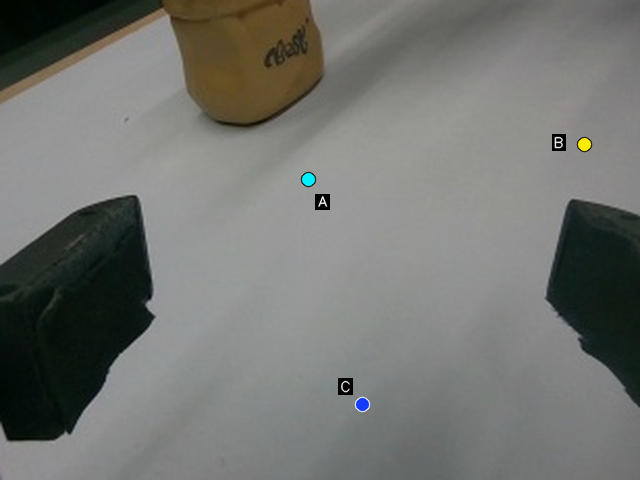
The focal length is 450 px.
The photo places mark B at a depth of 20 centimetres.
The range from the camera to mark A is 21 centimetres.
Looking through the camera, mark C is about 13 centimetres away.
